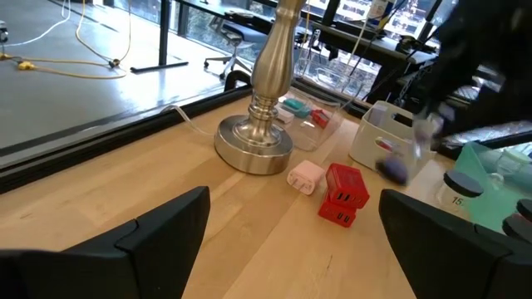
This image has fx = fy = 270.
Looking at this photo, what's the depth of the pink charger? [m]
0.395 m

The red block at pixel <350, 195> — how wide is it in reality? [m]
0.056 m

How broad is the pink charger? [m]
0.041 m

